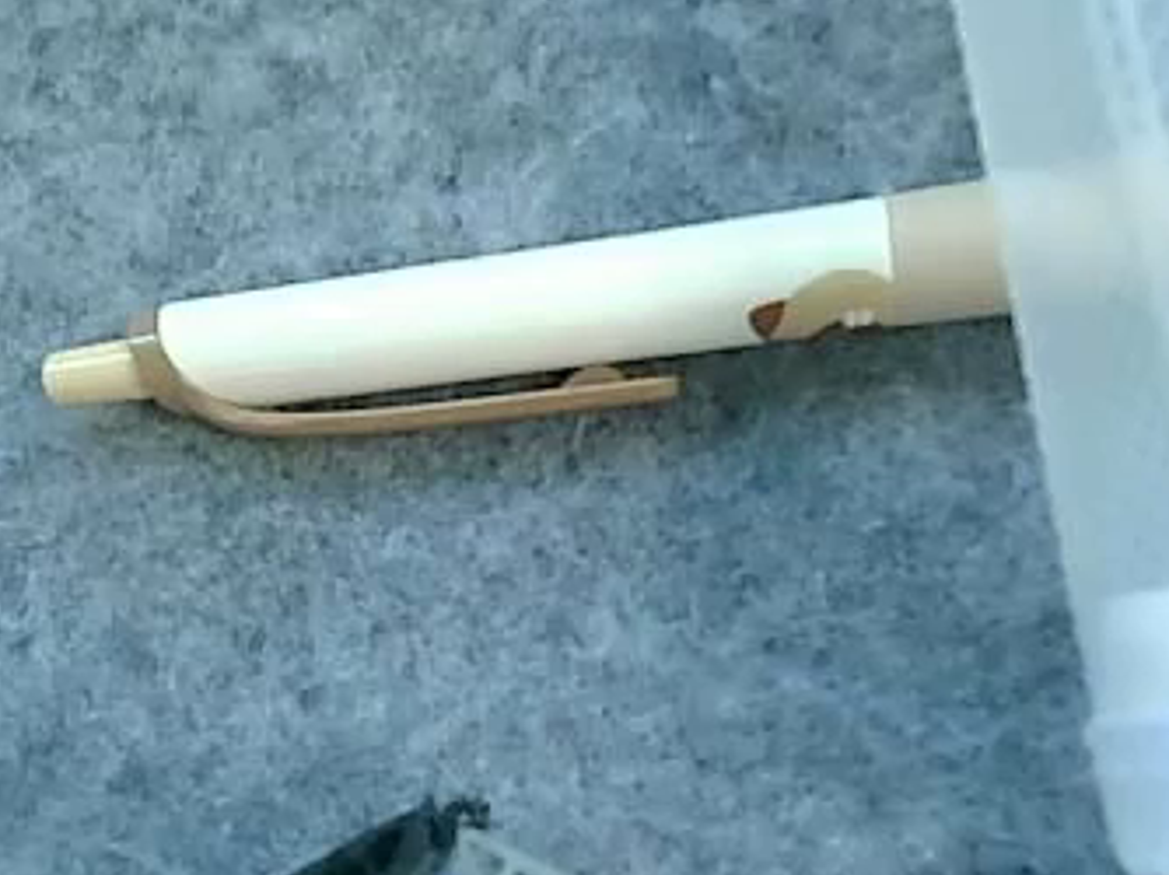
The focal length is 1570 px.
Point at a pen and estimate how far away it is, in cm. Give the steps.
Location: (491, 323)
Opposite edges: (64, 404), (998, 263)
Size in pixels = √((998 − 64)² + (404 − 263)²) = 945 px
Real size ≈ 8.3 cm
Depth = focal length × real size / size in pixels = 1570 × 8.3 / 945 = 13.8 cm
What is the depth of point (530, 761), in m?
0.134
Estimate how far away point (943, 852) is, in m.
0.125
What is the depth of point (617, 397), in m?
0.135
